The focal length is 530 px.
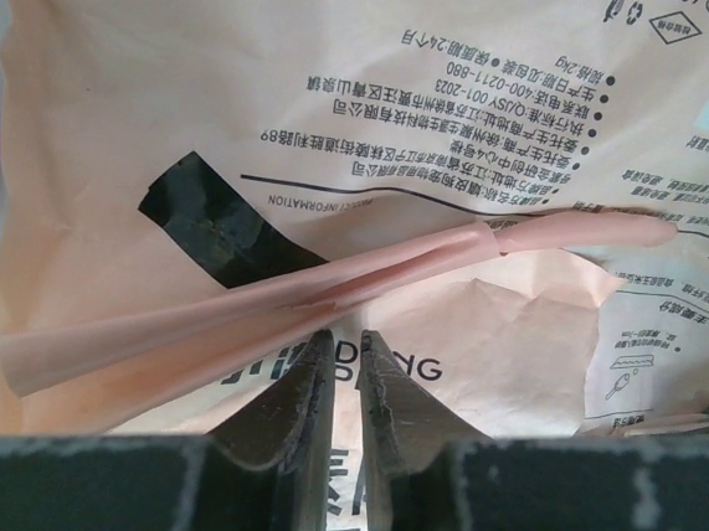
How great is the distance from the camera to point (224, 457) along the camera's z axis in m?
0.04

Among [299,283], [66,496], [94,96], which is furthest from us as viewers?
[299,283]

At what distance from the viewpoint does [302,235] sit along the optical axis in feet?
0.48

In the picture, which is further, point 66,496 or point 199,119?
point 199,119

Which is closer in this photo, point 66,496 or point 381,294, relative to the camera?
point 66,496

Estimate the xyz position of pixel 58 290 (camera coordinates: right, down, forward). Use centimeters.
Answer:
(-7.1, 0.6, 12.7)

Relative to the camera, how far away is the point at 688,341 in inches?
7.77

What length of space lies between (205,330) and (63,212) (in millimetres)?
44

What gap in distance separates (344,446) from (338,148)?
0.09 metres

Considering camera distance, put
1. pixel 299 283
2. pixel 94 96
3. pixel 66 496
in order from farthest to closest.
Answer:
pixel 299 283 > pixel 94 96 > pixel 66 496

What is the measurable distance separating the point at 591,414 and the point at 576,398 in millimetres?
26

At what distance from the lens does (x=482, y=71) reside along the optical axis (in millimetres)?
138

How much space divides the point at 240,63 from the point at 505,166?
0.08m

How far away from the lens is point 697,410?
0.21m

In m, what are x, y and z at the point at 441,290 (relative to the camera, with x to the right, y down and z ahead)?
(0.026, 0.008, 0.162)

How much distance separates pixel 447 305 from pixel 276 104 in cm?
7.8

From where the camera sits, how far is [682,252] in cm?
18.4

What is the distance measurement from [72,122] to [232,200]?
0.130ft

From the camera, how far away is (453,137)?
0.14 meters

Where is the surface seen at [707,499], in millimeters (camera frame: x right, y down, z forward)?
(21, 14, 31)

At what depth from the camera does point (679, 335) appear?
0.20 meters

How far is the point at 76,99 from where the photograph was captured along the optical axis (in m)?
0.12

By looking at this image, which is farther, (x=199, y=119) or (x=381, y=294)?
(x=381, y=294)
